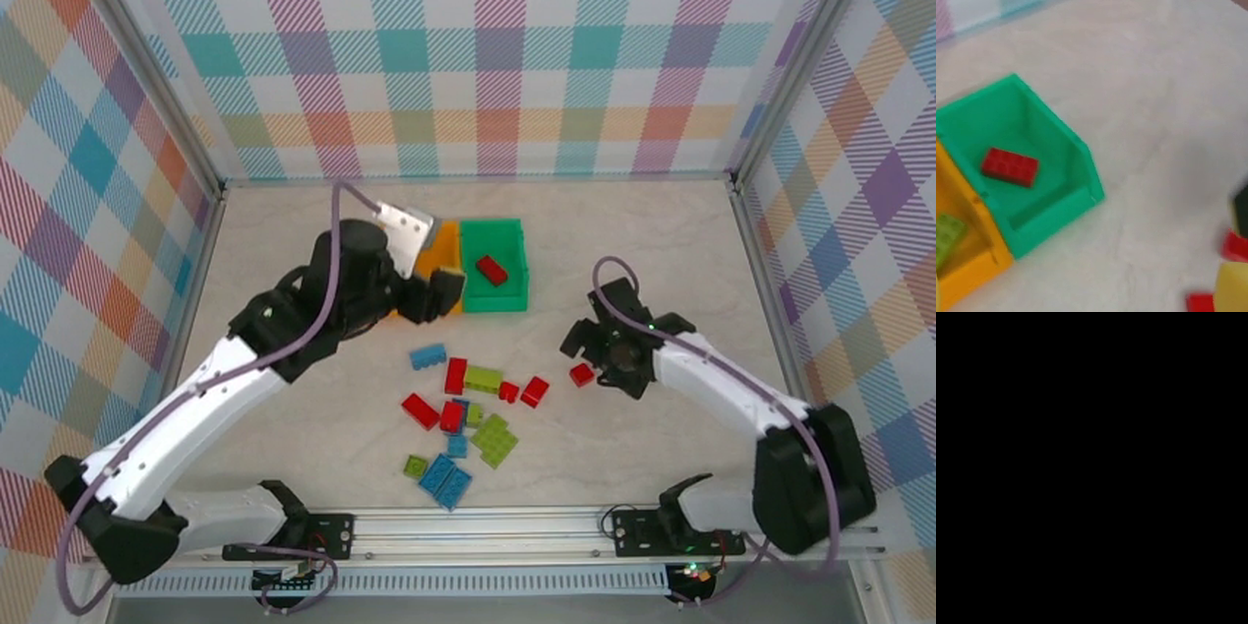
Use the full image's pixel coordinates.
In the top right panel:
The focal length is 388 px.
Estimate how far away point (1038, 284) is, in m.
0.403
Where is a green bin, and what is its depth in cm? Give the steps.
Pixel: (1067, 163)
Endpoints: (978, 89), (1064, 226)
Apparent size = √((1064 − 978)² + (226 − 89)²) = 162 px
Real size ≈ 18.7 cm
Distance from the camera = focal length × real size / apparent size = 388 × 18.7 / 162 = 44.8 cm
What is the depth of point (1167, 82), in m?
0.586
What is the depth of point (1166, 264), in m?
0.423
